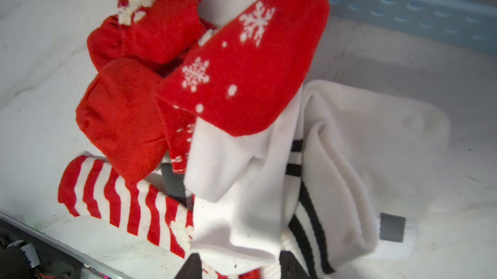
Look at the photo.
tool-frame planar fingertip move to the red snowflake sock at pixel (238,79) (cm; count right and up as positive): [-0.2, 7.6]
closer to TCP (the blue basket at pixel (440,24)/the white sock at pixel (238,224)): white sock
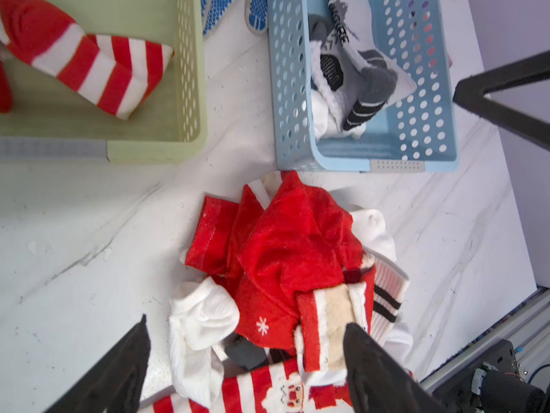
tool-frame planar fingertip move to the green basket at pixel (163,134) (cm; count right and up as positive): [-8.6, 3.3]
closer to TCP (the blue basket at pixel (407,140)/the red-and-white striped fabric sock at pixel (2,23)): red-and-white striped fabric sock
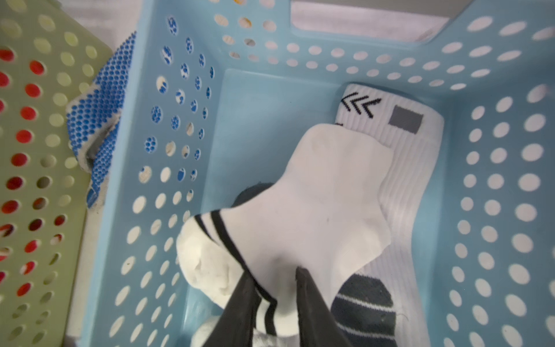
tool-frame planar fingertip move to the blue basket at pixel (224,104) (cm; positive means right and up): [-4.4, 6.0]
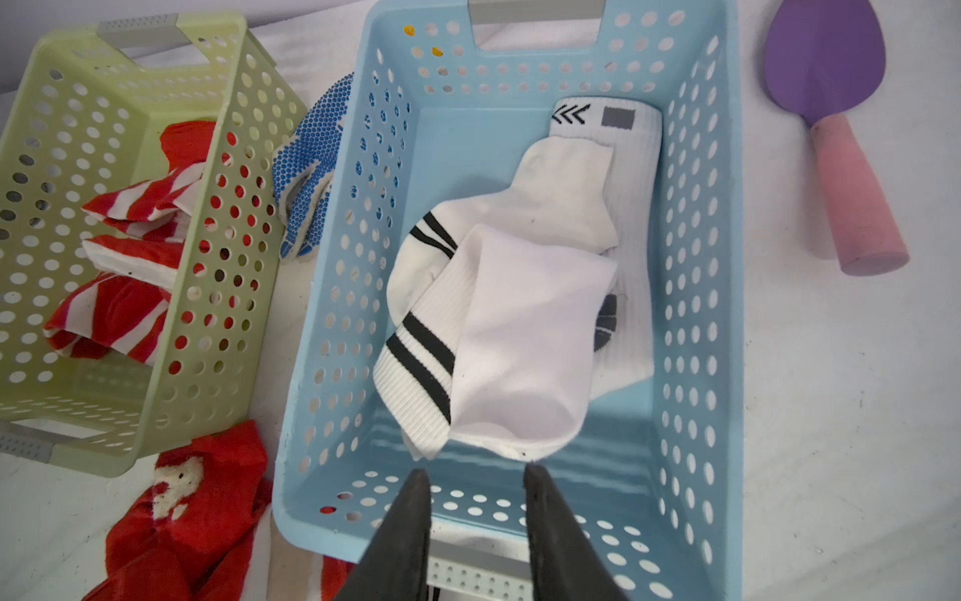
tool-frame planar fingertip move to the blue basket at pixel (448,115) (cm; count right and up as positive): [-2.4, 8.6]
